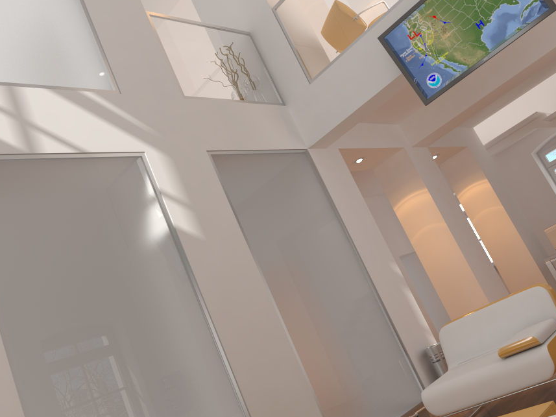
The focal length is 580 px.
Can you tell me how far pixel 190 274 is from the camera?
464 centimetres

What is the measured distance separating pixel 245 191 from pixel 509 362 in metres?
2.91

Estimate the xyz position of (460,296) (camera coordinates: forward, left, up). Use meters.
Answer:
(7.93, -2.52, -1.22)

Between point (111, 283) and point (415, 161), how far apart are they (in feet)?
17.6

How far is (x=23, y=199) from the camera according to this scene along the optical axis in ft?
13.2

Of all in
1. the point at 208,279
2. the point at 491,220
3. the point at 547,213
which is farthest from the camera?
the point at 547,213

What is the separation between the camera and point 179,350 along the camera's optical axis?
4249 millimetres

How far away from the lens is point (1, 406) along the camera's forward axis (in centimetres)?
329

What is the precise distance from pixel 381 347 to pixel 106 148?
3.27 metres

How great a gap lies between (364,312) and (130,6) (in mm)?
3910

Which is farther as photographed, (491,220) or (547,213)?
(547,213)

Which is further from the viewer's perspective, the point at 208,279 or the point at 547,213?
the point at 547,213

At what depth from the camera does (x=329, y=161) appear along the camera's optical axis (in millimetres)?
6802

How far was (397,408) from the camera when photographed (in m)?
5.49

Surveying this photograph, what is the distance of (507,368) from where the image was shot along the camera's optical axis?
3517 mm

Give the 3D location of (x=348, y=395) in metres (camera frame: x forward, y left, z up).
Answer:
(5.16, -0.63, -1.67)

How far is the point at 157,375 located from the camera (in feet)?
13.2

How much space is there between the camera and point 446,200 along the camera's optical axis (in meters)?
8.35

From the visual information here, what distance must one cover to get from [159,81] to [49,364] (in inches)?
115

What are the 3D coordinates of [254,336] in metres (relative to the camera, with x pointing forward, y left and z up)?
(4.75, 0.19, -1.06)

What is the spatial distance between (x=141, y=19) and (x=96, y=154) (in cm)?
189

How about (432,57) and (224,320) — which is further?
(432,57)

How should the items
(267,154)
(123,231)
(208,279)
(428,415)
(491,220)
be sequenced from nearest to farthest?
1. (428,415)
2. (123,231)
3. (208,279)
4. (267,154)
5. (491,220)
